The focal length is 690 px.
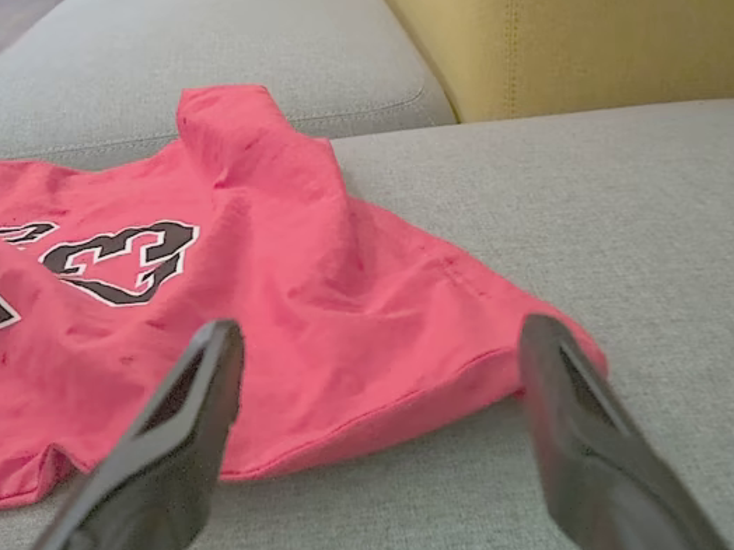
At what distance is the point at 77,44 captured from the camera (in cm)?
79.6

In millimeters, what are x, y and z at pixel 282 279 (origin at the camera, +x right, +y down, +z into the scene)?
(-34, 2, 280)

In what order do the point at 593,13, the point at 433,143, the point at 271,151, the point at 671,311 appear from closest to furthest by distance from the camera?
1. the point at 671,311
2. the point at 271,151
3. the point at 433,143
4. the point at 593,13

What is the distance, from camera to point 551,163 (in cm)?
40.1

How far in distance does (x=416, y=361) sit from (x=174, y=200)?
0.206 m

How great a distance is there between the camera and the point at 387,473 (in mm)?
223

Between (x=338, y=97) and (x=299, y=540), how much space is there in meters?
0.510

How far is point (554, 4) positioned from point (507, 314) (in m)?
0.400

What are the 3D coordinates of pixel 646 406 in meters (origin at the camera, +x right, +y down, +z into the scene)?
(0.096, 0.045, 0.236)

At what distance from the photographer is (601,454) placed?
80 mm

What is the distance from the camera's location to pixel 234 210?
13.30 inches

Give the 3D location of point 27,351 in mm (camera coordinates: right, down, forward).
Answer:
(-124, 28, 252)

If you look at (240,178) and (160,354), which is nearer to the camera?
(160,354)

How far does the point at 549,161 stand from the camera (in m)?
0.401

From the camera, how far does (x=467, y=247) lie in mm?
324

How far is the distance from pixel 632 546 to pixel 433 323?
0.180 metres

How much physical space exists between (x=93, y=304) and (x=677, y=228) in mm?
259

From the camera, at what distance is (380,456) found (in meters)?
0.228

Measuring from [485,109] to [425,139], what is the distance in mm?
202

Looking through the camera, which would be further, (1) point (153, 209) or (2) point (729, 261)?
(1) point (153, 209)

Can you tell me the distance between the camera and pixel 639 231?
32.4 cm

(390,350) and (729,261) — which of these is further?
(729,261)

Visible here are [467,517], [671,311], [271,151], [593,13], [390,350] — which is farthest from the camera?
[593,13]
